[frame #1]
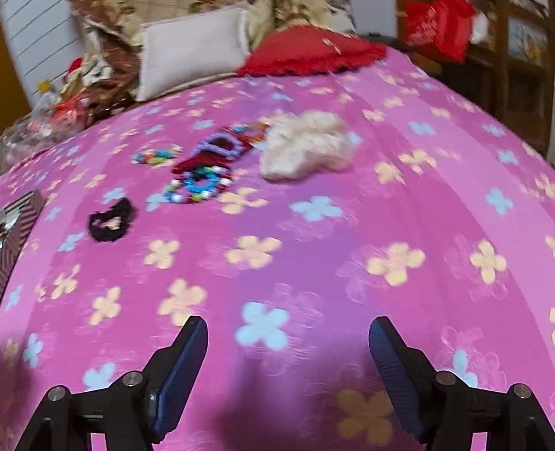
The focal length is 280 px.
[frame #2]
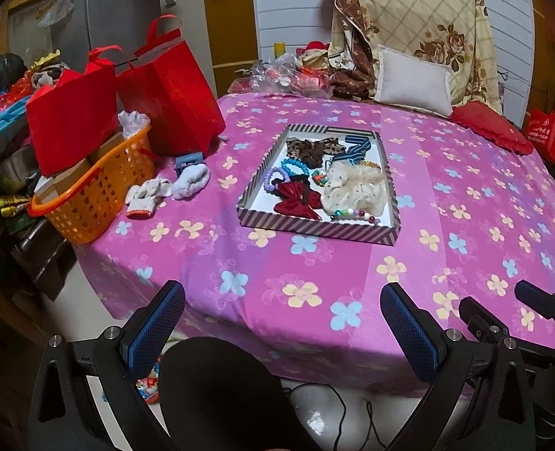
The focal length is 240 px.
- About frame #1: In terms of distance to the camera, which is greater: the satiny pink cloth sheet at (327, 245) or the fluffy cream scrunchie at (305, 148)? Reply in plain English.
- I'd go with the fluffy cream scrunchie.
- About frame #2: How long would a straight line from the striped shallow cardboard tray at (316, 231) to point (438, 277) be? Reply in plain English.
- Estimated: 18.0 cm.
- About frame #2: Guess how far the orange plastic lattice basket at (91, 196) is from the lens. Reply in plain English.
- 31.6 cm, roughly.
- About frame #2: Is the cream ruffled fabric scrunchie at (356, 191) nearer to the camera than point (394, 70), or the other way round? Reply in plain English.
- The cream ruffled fabric scrunchie at (356, 191), it seems.
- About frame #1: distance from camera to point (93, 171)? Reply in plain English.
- I'd estimate 43.8 cm.
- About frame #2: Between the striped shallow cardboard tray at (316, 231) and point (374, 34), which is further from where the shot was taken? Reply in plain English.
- Point (374, 34), it's more distant.
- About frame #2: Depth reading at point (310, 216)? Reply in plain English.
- About 30.6 cm from the camera.
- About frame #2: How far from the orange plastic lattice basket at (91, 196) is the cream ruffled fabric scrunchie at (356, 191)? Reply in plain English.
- Around 44.4 cm, point to point.
